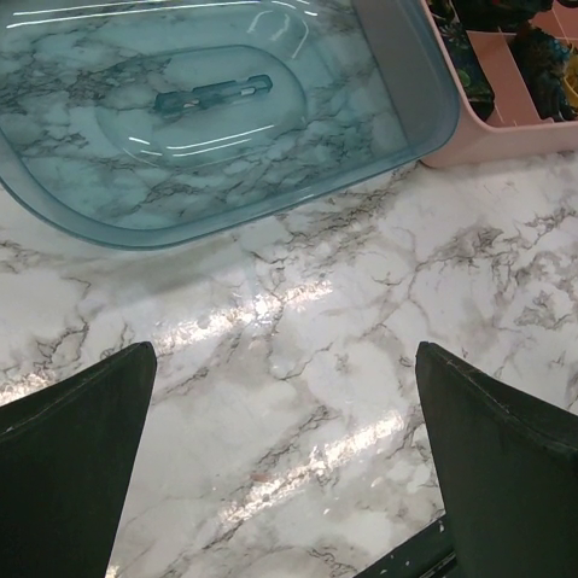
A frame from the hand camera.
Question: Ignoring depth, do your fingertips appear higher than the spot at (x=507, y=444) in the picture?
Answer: yes

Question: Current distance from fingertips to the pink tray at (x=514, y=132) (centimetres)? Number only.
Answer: 37.1

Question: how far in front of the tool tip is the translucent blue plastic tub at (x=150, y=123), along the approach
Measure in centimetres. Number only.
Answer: 24.6

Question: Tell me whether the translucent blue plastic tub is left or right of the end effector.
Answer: left

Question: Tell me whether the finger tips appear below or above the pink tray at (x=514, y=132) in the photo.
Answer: below

